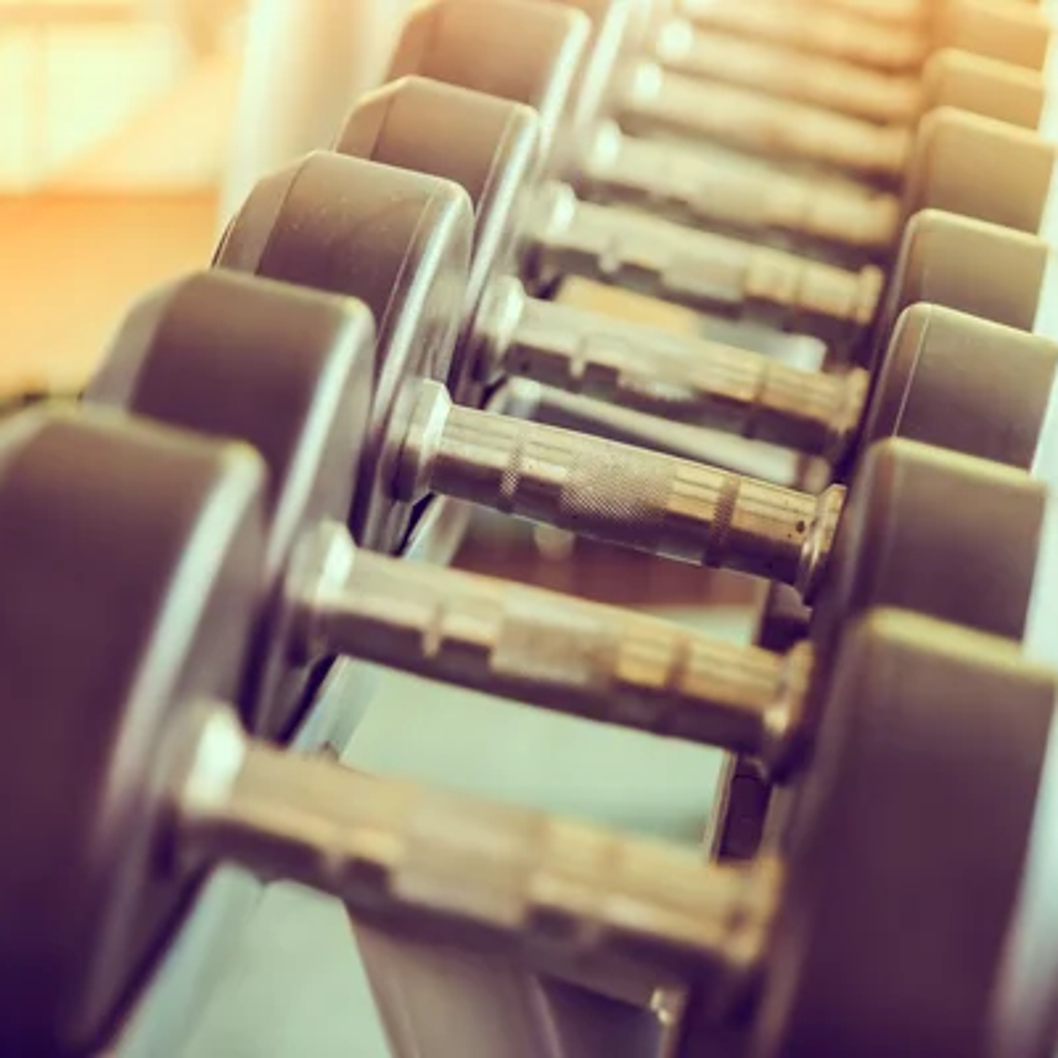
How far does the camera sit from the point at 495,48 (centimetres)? 78.6
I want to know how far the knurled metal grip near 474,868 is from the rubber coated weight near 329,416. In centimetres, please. 11.1
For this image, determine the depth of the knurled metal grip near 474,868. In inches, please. 22.6
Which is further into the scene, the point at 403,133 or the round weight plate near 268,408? point at 403,133
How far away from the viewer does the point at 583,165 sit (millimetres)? 852
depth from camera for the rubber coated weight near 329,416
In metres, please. 0.599
